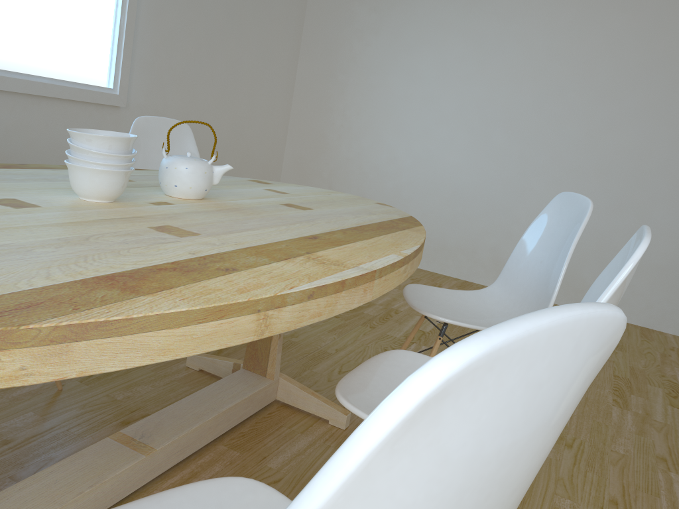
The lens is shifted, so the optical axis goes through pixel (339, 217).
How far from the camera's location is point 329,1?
191 inches

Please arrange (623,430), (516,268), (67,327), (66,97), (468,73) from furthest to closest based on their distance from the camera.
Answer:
(468,73), (66,97), (623,430), (516,268), (67,327)

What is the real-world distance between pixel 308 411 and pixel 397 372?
0.78 m

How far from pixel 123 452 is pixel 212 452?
0.30 meters

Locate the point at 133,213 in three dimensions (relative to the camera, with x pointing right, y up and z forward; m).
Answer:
(-0.45, 0.01, 1.28)

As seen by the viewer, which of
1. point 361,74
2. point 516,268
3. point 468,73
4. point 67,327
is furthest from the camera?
point 361,74

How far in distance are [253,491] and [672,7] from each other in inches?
163

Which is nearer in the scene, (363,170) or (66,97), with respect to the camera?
(66,97)

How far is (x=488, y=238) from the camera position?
440 cm

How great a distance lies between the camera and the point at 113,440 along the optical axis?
1520 mm

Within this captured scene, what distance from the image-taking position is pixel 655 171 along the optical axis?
12.8 ft

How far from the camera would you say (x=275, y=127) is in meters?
4.90

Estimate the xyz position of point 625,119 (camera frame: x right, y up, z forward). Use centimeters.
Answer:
(193, 66, 395)

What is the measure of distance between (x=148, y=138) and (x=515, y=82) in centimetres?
275

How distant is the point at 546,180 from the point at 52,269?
389 centimetres

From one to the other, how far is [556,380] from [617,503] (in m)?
1.79

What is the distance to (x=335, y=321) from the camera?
120 inches

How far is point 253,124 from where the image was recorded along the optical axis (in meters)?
4.61

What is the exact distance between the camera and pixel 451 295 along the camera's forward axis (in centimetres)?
210

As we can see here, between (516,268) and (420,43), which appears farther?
(420,43)

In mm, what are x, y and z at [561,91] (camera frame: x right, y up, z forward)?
(1556, 882, 4116)

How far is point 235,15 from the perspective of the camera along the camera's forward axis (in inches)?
163

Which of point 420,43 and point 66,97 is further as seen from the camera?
point 420,43
